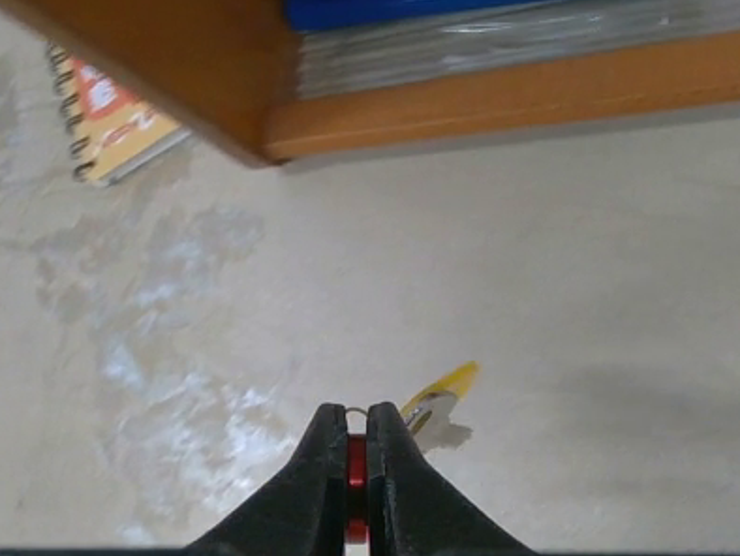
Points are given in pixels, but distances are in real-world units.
Estimate the distance that separates point (697, 391) and point (337, 372).
Answer: 12.3 centimetres
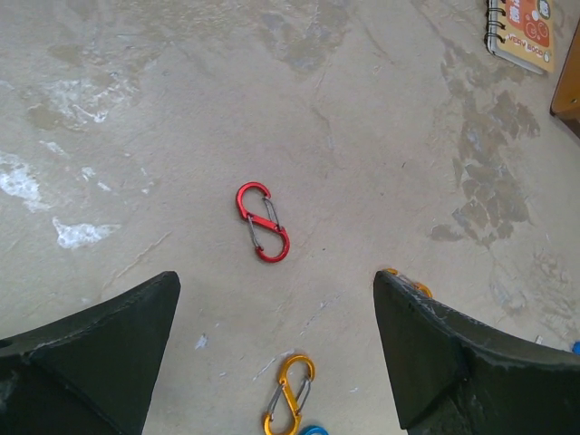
Estimate the distance that separates point (212, 151) and point (430, 305).
Answer: 15.6 centimetres
